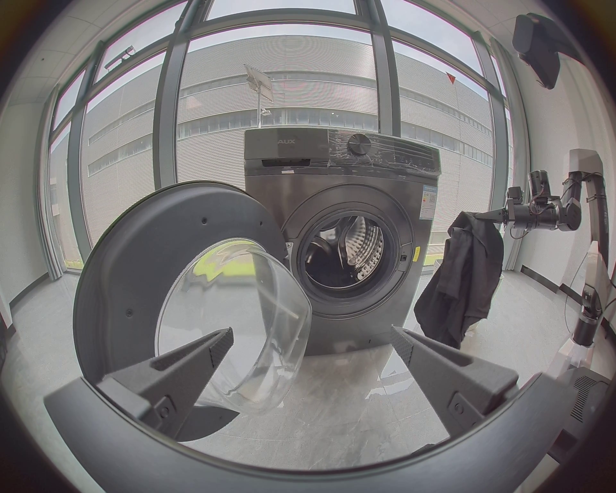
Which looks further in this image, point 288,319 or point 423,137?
point 423,137

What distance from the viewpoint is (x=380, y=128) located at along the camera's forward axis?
0.883m

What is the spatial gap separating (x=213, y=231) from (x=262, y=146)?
0.281m

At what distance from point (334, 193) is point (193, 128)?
44.54 inches

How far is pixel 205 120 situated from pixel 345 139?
105.1 centimetres

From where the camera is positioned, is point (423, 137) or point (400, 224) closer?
point (400, 224)

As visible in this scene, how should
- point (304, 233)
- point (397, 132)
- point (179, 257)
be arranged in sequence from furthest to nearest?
point (397, 132), point (304, 233), point (179, 257)

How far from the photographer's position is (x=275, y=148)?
36.9cm

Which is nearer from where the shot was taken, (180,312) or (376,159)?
(180,312)

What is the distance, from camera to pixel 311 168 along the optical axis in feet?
1.291

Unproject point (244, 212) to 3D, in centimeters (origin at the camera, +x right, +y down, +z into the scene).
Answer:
(-10.0, -5.2, 25.1)

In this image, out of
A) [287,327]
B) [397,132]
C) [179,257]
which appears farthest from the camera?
[397,132]

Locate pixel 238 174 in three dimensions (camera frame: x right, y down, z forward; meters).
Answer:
(-0.442, -0.462, 0.974)

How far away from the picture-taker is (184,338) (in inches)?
6.14

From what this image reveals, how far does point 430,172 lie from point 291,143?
412 millimetres

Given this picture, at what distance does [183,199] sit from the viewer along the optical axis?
0.152m

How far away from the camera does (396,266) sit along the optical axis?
1.714 feet

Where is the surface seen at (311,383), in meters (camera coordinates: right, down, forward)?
(0.014, 0.530, 0.531)

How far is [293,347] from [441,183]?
1538mm

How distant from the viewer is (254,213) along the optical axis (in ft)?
0.912

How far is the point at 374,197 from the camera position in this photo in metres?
0.437

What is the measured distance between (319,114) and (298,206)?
0.847 m

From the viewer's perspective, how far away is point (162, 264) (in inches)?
5.29
